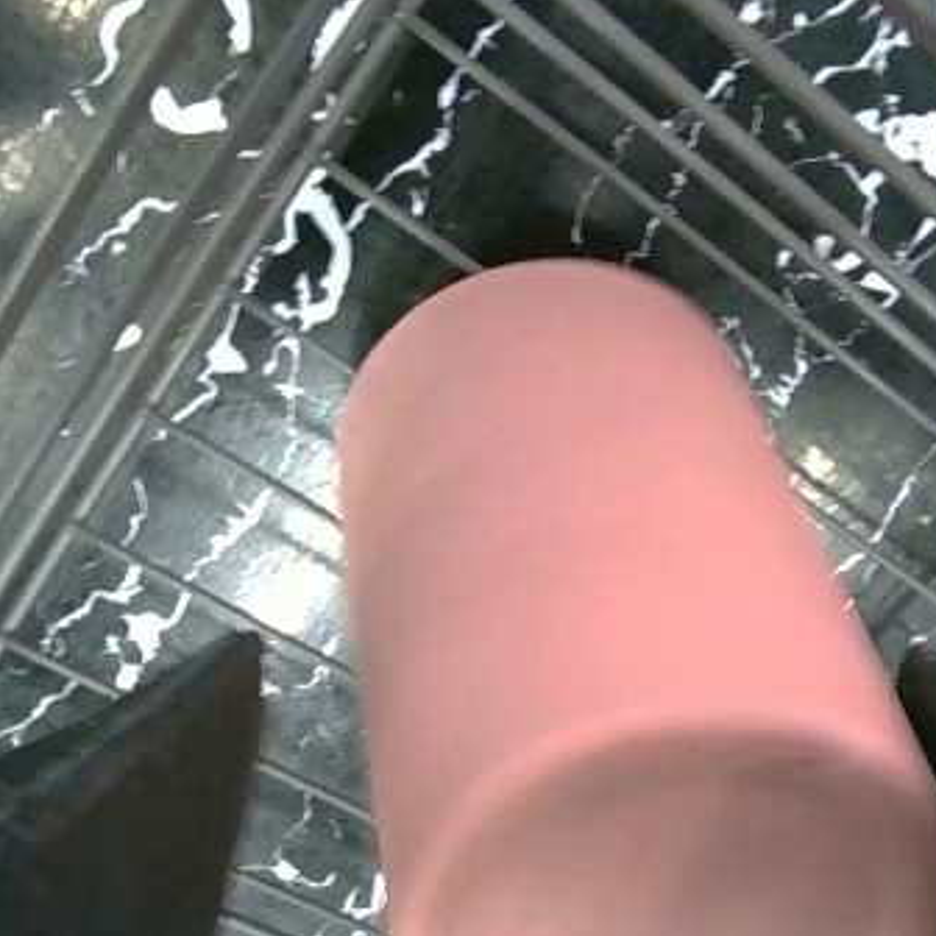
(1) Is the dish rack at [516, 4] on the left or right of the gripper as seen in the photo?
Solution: Left.
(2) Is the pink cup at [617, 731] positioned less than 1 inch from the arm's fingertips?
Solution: No.
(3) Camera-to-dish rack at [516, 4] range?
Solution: 8.5 inches.
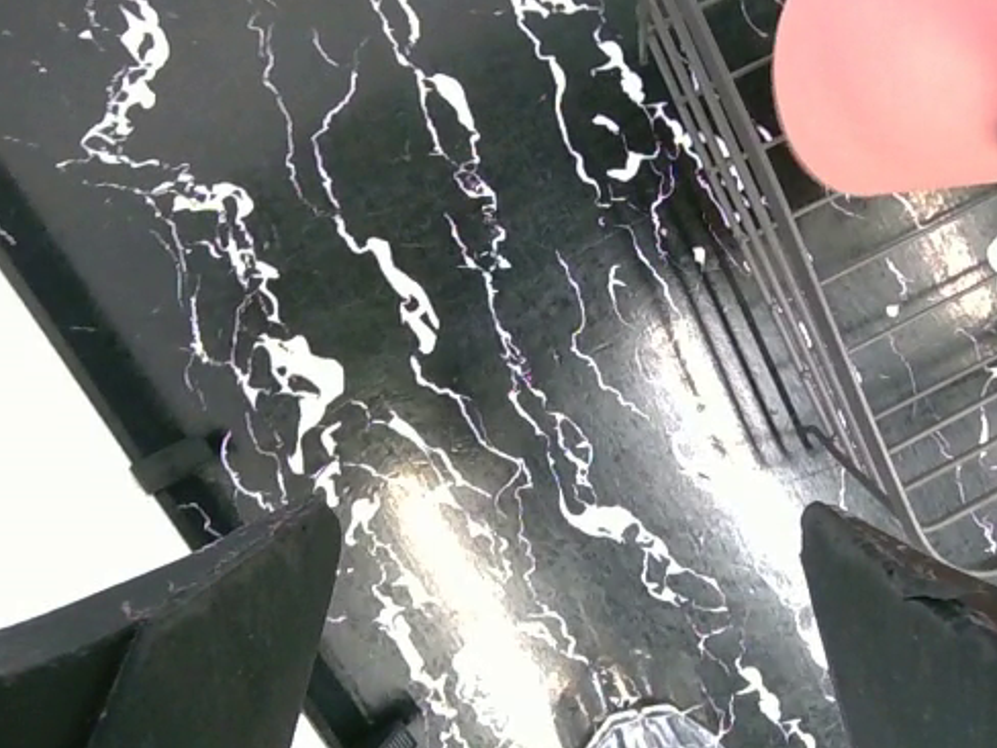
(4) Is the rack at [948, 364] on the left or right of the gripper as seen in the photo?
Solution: Right.
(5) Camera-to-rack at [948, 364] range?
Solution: 14.1 inches.
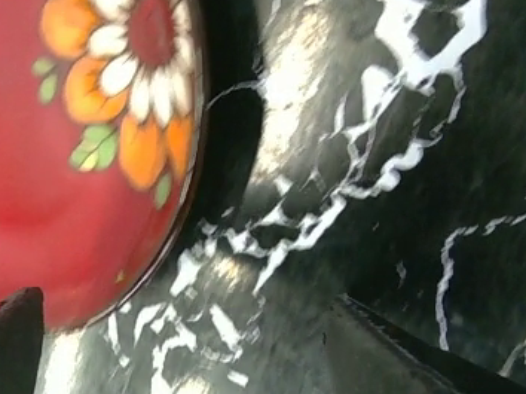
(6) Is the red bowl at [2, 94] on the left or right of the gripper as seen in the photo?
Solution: Left.
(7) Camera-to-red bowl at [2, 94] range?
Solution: 7.3 inches.
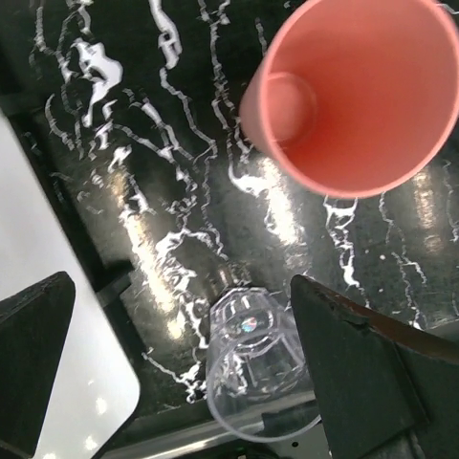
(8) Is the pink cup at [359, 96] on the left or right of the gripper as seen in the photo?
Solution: Right.
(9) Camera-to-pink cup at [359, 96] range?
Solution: 8.5 inches.
